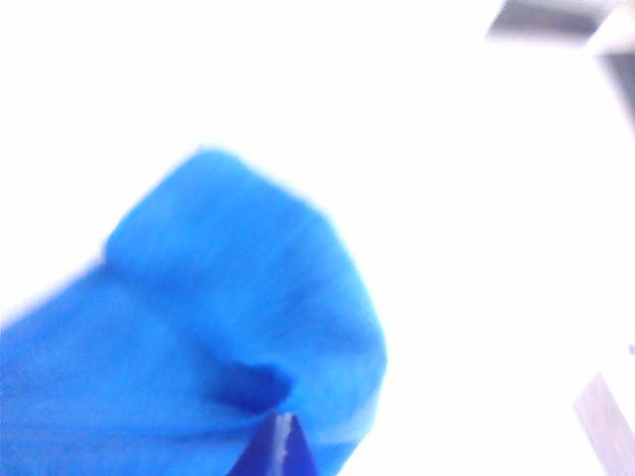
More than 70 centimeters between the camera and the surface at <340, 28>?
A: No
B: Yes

A

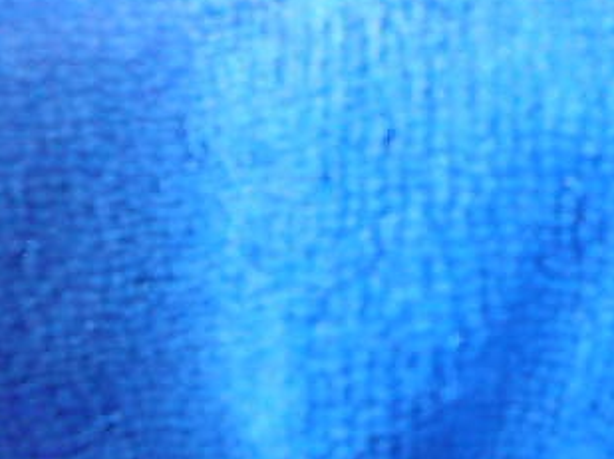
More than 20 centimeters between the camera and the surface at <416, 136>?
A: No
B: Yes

A

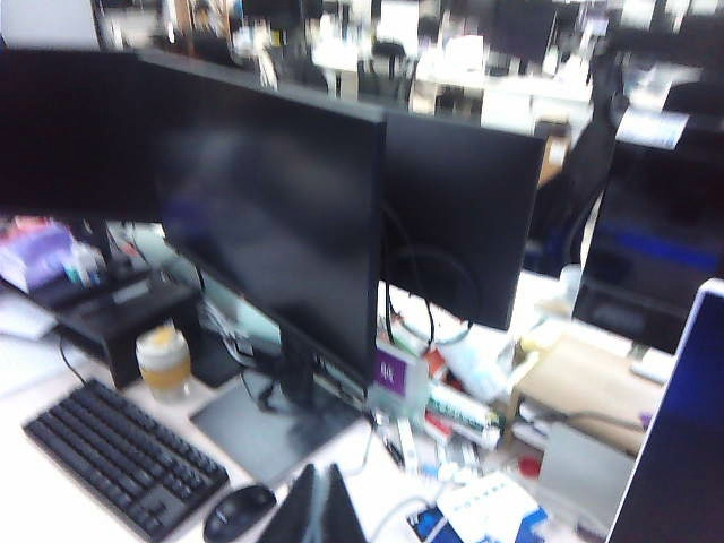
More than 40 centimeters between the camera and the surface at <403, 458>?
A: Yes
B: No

A

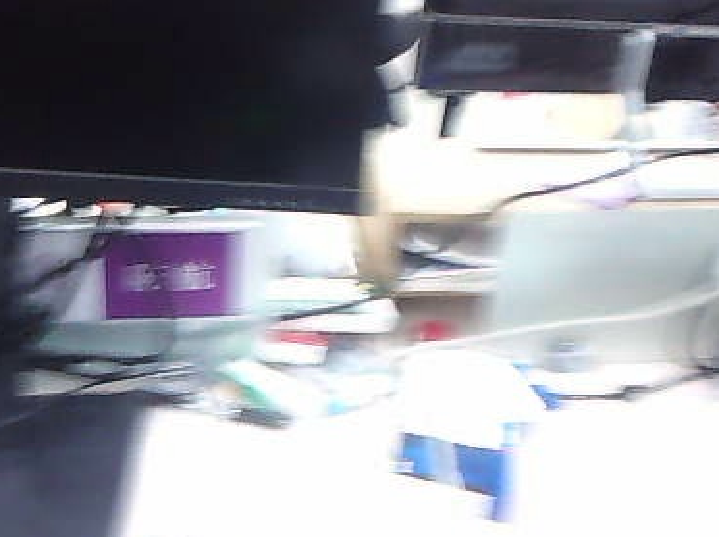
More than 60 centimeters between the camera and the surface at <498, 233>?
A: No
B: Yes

B

